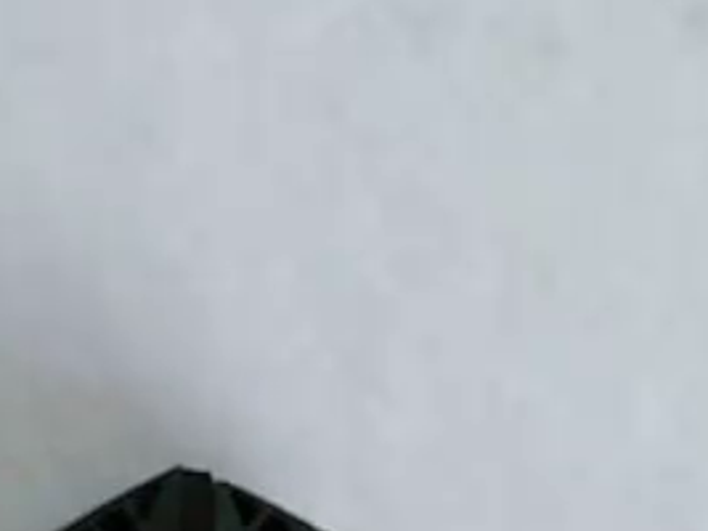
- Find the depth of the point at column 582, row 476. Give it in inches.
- Around 6 in
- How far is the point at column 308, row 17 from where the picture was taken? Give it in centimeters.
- Around 14 cm
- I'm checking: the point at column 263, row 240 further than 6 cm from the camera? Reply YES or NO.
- YES
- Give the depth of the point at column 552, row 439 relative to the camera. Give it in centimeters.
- Around 15 cm
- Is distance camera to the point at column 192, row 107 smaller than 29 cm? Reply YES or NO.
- YES
